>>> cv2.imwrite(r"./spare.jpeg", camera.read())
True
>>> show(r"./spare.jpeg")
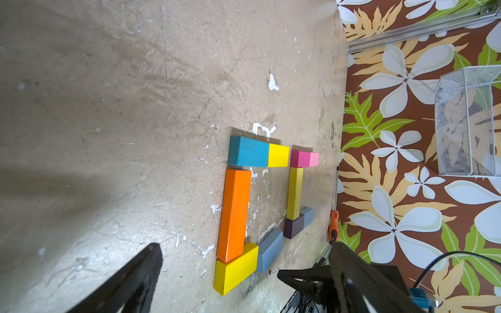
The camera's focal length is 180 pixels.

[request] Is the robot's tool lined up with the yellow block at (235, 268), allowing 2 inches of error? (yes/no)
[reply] no
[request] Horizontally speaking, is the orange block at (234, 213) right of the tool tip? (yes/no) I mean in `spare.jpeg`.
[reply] no
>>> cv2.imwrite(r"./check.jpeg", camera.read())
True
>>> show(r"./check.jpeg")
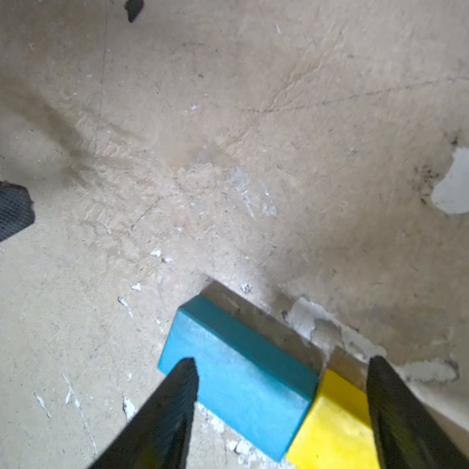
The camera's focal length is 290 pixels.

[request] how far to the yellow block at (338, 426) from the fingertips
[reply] I estimate 1.1 inches.
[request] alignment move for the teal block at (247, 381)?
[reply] 0.5 inches left and 0.6 inches down to line up with the teal block at (247, 381).
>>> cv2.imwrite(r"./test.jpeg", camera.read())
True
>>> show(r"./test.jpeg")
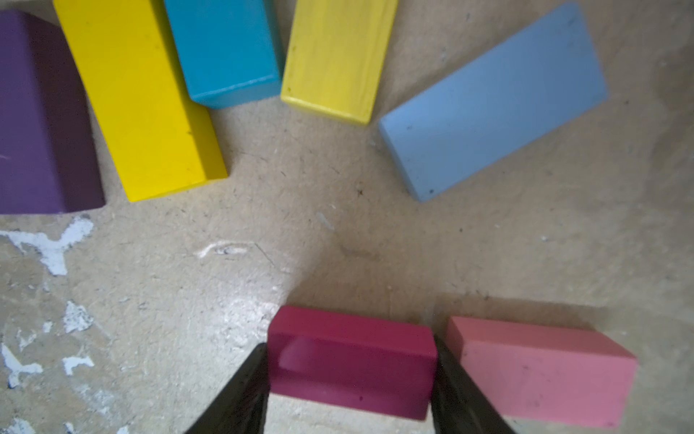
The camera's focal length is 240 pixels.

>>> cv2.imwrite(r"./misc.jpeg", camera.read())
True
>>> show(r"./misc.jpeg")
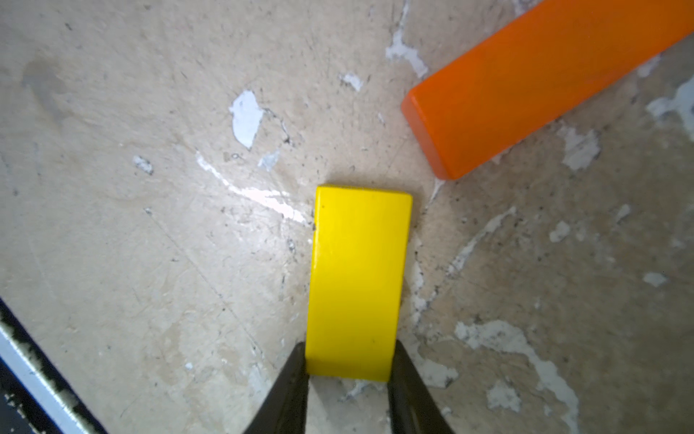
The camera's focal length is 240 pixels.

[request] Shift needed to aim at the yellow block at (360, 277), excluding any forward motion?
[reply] Roughly 0.2 inches right and 1.4 inches up.
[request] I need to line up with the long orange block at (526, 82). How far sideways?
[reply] Just about 2.0 inches right.
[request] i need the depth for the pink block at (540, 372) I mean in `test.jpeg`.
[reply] Maybe 3.4 inches.
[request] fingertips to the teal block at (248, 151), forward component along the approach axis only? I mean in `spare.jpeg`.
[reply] About 4.4 inches along the axis.
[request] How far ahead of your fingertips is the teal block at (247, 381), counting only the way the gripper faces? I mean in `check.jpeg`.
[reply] 0.3 inches or so.
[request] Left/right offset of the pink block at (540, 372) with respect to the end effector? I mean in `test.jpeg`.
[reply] Roughly 2.7 inches right.
